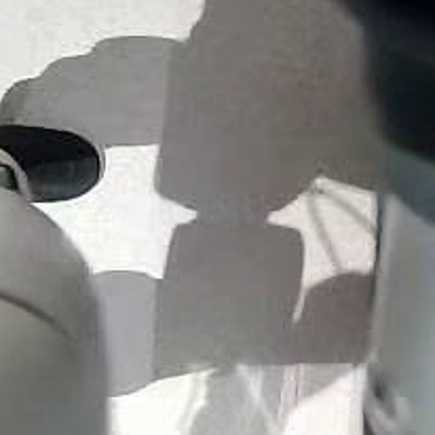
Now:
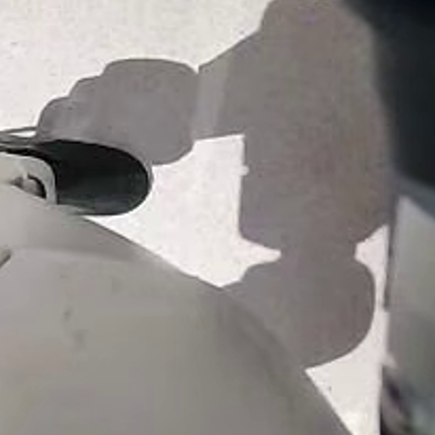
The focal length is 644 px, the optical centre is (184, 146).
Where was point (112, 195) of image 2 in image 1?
[61, 180]
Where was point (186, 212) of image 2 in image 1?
[147, 183]
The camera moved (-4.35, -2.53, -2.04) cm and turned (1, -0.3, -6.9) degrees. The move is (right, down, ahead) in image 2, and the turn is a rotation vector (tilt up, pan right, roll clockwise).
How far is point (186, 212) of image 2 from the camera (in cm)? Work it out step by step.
In image 1: (147, 183)
Lens distortion: small
Without the rotation = (147, 183) rotated by (-1, 0.3, 6.9) degrees = (145, 190)
Disparity in x = 145 - 186 = -41 px
Pixels from centre = 145 - 184 = -39 px
Depth = (focal length · move right - pixels from centre · move ahead) / disparity = (644 · (-4.35) - (-39) · (-2.04)) / (-41) = (-2801.4 - 79.56) / (-41) = -2880.96 / (-41) = 70.3 cm
